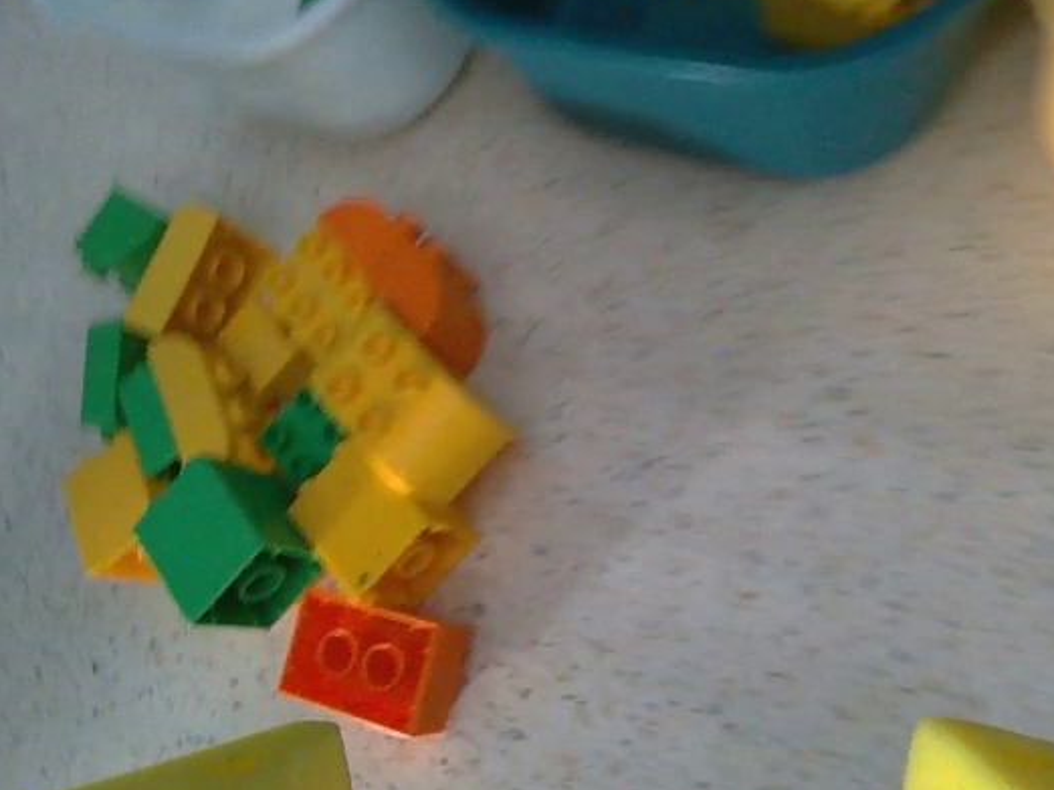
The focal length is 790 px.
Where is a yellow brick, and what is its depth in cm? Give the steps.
Position in the image: (110, 489)
Endpoints: (113, 439), (113, 578)
Size in the image = 578 - 439 = 139 px
Physical size ≈ 4.6 cm
Distance = focal length * physical size / size in the image = 790 * 4.6 / 139 = 26.1 cm
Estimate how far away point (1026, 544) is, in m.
0.199
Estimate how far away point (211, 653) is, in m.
0.269
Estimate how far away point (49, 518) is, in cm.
30.7
